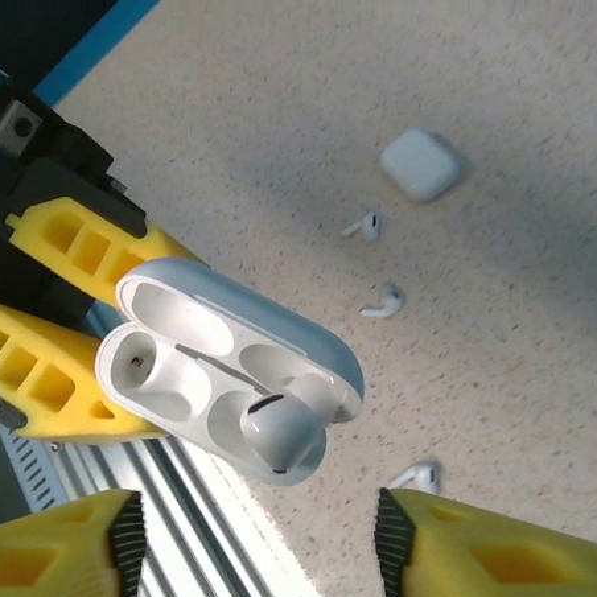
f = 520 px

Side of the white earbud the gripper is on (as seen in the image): left
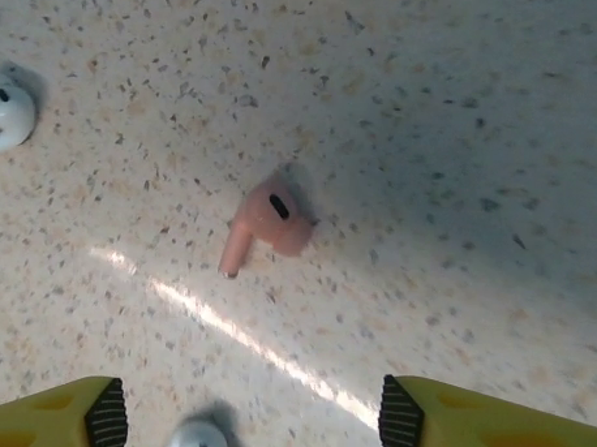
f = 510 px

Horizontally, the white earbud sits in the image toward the left.
